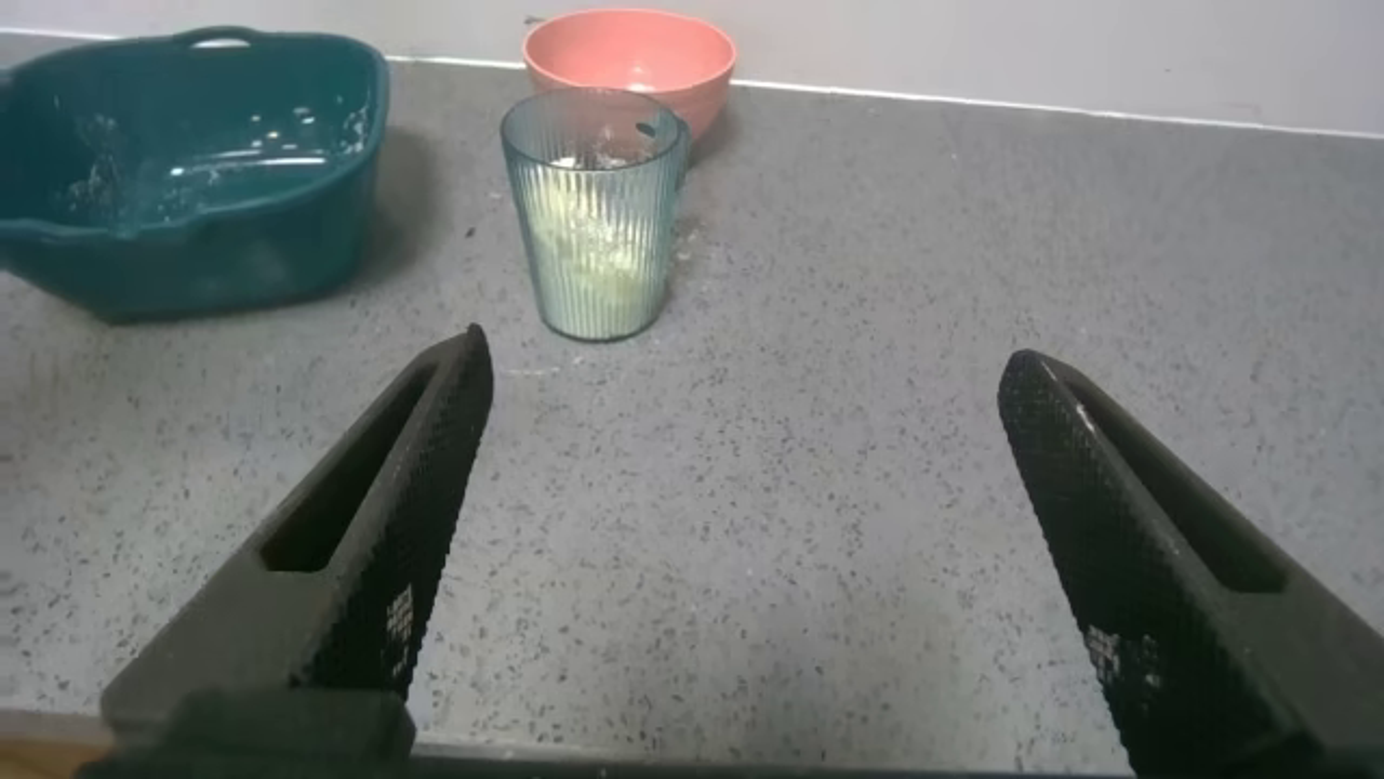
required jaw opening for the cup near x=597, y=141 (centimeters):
7.5
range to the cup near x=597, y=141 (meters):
0.378
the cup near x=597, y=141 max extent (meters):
0.133
